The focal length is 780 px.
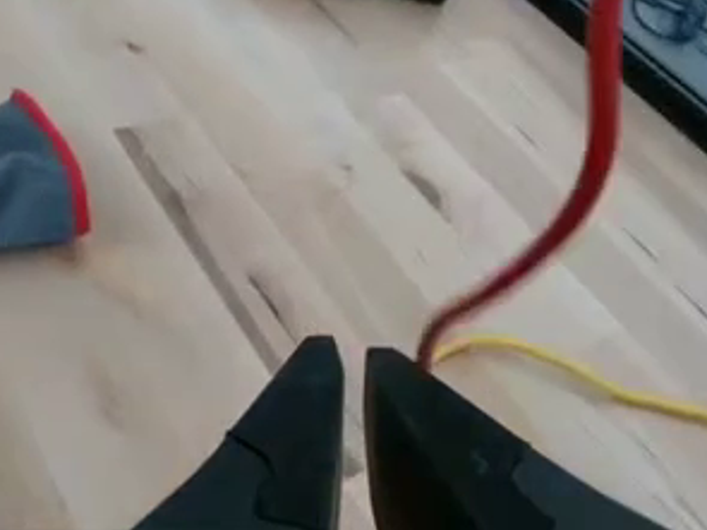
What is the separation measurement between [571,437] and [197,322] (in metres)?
0.162

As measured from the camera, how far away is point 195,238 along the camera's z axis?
1.100 ft

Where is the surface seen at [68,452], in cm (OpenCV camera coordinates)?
(-9.7, 6.3, 25.6)

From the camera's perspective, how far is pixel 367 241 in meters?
0.369

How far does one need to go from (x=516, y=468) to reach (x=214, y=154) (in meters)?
0.321

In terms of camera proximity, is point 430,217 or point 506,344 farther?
point 430,217

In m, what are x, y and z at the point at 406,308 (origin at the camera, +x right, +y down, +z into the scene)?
(0.022, 0.019, 0.350)

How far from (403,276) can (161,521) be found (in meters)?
0.304

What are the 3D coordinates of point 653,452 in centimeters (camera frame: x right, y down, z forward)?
(12.6, 7.9, 34.2)

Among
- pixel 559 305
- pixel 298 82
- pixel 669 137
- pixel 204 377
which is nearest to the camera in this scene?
pixel 204 377

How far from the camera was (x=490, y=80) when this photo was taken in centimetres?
49.8

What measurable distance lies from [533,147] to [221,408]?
0.265m

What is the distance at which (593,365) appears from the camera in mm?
364

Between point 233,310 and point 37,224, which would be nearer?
point 37,224

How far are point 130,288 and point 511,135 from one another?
0.256 meters

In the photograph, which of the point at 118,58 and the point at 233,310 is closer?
the point at 233,310

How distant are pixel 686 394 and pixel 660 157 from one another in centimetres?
18.6

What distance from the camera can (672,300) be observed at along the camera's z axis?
413mm

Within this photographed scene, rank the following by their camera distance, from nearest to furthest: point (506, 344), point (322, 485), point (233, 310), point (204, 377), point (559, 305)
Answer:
1. point (322, 485)
2. point (204, 377)
3. point (233, 310)
4. point (506, 344)
5. point (559, 305)

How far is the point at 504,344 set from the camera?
35.2 centimetres

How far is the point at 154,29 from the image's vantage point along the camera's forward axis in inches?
16.58

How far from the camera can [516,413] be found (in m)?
0.331

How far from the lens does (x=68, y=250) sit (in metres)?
0.308
